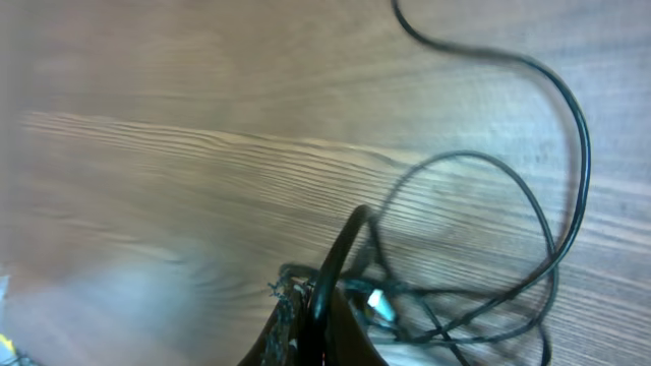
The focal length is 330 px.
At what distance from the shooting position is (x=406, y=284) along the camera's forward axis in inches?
11.58

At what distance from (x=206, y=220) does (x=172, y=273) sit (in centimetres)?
9.5

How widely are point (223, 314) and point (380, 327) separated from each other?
0.193 m

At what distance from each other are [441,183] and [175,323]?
37.3 centimetres

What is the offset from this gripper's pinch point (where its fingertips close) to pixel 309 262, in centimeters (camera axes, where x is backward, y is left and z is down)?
(-24.4, 1.3, 4.9)

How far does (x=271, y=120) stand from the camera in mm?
367

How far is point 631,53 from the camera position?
23.0cm

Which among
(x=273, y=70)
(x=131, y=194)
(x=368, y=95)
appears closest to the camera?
(x=368, y=95)

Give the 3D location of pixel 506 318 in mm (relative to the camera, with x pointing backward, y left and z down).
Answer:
(-258, -145, 109)

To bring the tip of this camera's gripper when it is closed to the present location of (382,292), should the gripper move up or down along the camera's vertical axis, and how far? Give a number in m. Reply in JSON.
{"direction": "down", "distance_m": 0.068}

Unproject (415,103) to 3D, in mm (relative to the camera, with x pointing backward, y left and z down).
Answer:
(-296, -83, -70)

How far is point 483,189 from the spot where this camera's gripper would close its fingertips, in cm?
22.1

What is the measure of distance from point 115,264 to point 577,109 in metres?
0.580

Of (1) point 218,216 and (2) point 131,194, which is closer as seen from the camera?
(1) point 218,216

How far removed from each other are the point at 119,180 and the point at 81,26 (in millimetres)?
285

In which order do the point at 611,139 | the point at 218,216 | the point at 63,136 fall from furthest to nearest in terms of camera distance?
the point at 63,136 > the point at 218,216 > the point at 611,139

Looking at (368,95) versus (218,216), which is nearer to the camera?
(368,95)

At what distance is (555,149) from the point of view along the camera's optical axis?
0.813ft

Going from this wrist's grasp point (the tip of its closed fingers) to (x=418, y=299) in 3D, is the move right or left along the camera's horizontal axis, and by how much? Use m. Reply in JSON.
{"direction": "right", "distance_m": 0.084}

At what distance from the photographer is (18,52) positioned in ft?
2.131

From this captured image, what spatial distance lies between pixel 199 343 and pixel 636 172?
45.8cm

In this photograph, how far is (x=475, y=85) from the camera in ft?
0.900

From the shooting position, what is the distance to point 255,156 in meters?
0.375

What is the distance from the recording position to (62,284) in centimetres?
54.9

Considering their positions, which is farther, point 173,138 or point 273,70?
point 173,138

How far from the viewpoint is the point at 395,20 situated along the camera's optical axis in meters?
0.308

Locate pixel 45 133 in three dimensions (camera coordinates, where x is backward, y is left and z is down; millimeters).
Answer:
(-594, 504, -86)
